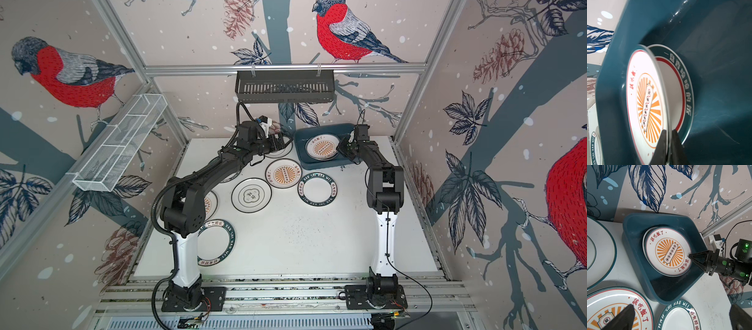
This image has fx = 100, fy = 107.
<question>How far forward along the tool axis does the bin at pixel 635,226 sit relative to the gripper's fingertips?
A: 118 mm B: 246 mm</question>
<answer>B</answer>
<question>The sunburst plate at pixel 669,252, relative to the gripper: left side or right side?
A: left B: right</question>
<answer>A</answer>
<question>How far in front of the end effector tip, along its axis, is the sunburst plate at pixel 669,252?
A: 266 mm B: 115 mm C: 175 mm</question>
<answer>A</answer>
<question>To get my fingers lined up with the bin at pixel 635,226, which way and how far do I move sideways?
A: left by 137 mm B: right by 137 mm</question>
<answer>A</answer>
